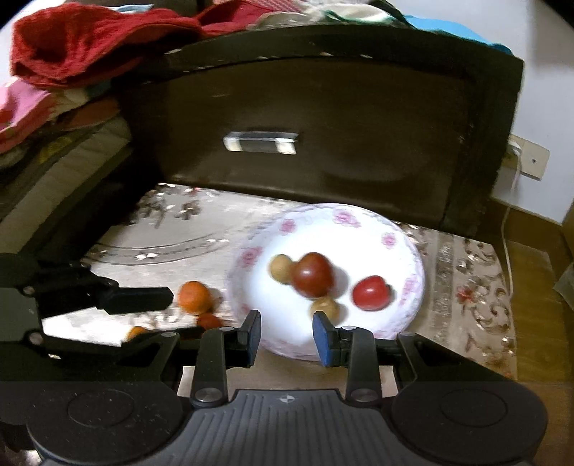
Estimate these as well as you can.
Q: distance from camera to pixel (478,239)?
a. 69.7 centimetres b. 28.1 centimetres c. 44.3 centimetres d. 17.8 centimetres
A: b.
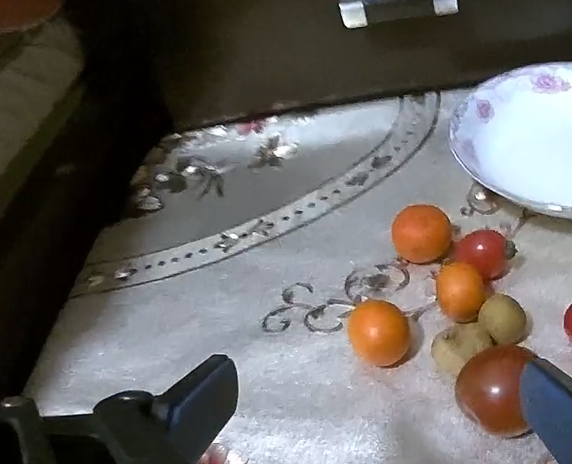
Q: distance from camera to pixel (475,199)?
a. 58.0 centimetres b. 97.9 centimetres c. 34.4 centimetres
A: c.
